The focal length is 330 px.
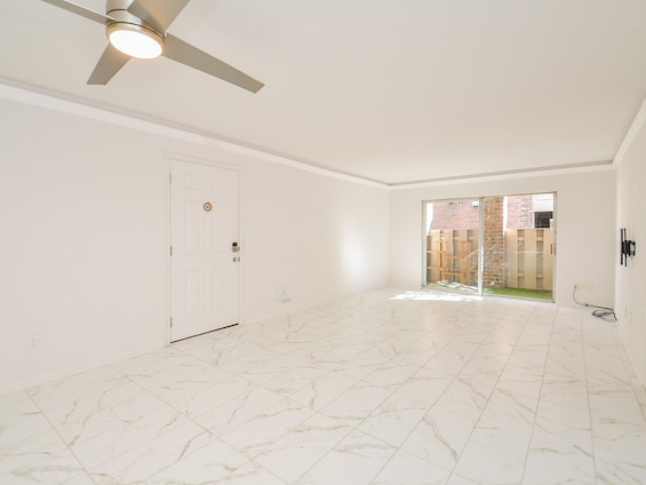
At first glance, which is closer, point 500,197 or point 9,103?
point 9,103

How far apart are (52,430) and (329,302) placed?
404 cm

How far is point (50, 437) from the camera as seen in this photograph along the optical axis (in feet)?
6.43

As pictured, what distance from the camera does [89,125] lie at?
2.90 metres

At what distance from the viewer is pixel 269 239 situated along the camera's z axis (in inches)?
181

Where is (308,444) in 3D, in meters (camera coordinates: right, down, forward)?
(-0.09, 1.17, 1.91)

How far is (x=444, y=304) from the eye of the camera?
5.49m

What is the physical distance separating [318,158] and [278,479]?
410cm

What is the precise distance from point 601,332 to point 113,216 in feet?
18.3

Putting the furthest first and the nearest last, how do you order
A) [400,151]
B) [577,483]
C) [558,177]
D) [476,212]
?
[476,212] > [558,177] > [400,151] > [577,483]

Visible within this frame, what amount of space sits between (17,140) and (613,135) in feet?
19.2

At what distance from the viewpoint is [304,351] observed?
336 cm

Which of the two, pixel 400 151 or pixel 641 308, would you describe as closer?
pixel 641 308

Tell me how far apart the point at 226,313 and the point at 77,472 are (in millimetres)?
2438

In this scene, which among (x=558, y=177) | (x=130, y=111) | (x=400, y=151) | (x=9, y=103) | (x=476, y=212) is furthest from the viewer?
(x=476, y=212)

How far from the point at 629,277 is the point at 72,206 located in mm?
5375

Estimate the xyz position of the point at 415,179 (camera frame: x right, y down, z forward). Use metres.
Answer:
(1.85, -1.27, 6.57)

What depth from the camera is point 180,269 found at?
3.61 meters

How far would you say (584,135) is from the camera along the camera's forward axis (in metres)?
3.78

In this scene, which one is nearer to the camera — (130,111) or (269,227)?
(130,111)

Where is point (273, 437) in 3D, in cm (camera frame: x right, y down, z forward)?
(-30, 117, 197)

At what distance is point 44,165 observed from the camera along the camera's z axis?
2659mm

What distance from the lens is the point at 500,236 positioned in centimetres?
701
